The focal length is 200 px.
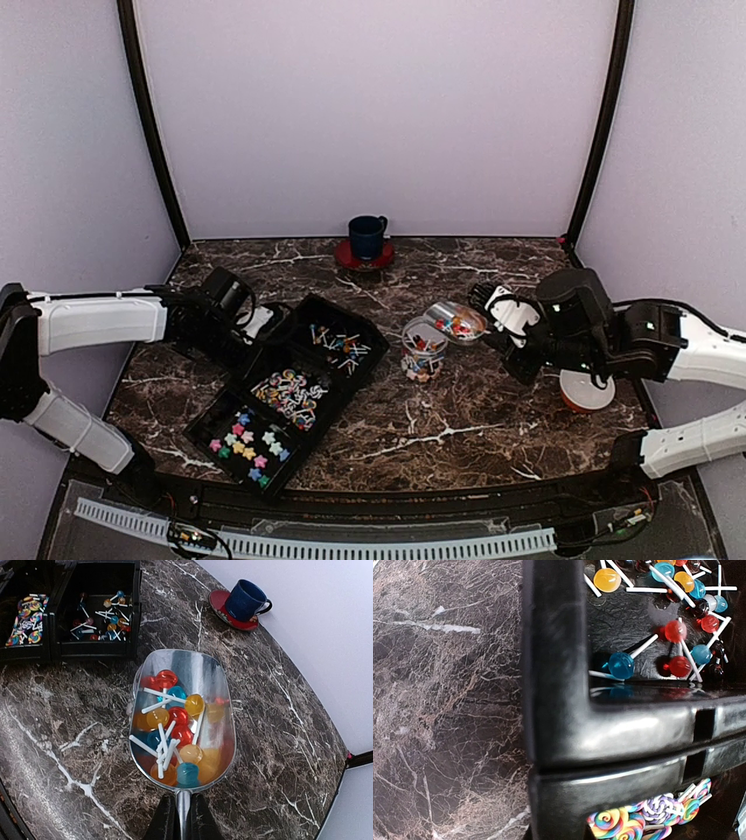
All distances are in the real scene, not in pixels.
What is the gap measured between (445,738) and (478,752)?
2.7 centimetres

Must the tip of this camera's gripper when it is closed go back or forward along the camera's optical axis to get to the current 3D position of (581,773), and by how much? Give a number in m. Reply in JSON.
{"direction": "back", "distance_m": 0.047}

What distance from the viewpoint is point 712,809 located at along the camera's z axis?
11.7 cm

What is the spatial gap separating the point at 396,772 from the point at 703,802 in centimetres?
26.7

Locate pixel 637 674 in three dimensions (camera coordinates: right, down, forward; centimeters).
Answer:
(5.1, -1.6, 11.5)

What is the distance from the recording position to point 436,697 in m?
0.130

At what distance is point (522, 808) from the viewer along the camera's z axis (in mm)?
140

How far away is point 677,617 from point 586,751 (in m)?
0.125

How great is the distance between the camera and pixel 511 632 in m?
0.136

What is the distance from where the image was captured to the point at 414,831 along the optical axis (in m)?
0.128

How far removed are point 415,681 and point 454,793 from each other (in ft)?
0.304

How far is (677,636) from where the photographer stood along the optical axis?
10.4 centimetres

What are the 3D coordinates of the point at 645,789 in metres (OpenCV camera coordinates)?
(0.026, 0.025, 0.049)

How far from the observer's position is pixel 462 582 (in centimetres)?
13.0

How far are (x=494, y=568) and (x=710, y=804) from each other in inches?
10.65

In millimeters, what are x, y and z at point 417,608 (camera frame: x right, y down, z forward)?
(-112, -76, 126)

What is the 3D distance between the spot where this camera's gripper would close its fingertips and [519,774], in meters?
0.055

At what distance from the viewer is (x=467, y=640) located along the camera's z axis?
13.2 cm

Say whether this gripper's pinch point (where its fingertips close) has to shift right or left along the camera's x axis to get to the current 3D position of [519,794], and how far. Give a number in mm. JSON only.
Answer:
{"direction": "left", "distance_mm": 29}

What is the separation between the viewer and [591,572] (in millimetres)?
105

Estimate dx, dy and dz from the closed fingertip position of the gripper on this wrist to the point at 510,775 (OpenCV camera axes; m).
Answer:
(-0.035, 0.001, 0.046)

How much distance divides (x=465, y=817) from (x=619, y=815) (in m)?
0.119
